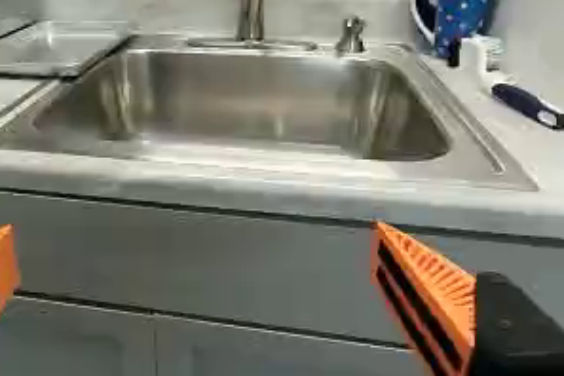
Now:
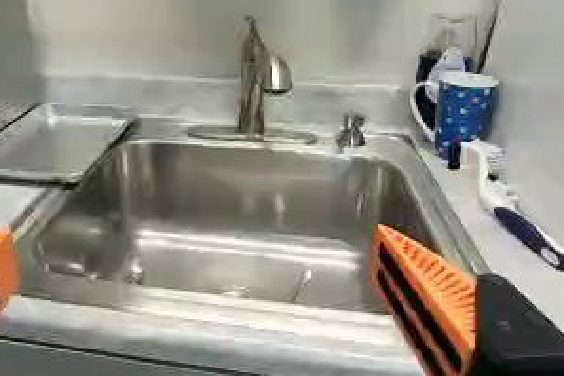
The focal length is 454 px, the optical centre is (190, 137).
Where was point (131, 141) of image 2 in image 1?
[131, 50]
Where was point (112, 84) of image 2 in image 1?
[112, 0]
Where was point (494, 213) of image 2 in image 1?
[494, 93]
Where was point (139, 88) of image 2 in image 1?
[138, 4]
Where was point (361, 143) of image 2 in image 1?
[362, 49]
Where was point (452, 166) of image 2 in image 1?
[453, 64]
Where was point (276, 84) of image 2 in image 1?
out of view
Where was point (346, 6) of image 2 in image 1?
out of view
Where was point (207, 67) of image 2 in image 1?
out of view
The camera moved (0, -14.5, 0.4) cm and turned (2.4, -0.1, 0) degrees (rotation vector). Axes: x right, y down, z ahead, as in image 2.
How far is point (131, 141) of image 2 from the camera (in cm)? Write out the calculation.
In image 1: (131, 50)
Lens distortion: small
Without the rotation = (131, 50) rotated by (-2.4, 0.1, 0) degrees = (132, 70)
Parallax in y = 70 − 141 = -71 px
Pixels from centre = 70 − 137 = -67 px
Depth = (focal length × move down − pixels from centre × move ahead) ÷ parallax = (454 × (-14.5) − (-67) × 0.4) ÷ (-71) = (-6583 − (-26.8)) ÷ (-71) = -6556.2 ÷ (-71) = 92.3 cm
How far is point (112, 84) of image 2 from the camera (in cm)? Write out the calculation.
In image 1: (112, 0)
Lens distortion: small
Without the rotation = (112, 0) rotated by (-2.4, 0.1, 0) degrees = (114, 21)
Parallax in y = 21 − 84 = -63 px
Pixels from centre = 21 − 137 = -116 px
Depth = (focal length × move down − pixels from centre × move ahead) ÷ parallax = (454 × (-14.5) − (-116) × 0.4) ÷ (-63) = (-6583 − (-46.4)) ÷ (-63) = -6536.6 ÷ (-63) = 103.8 cm
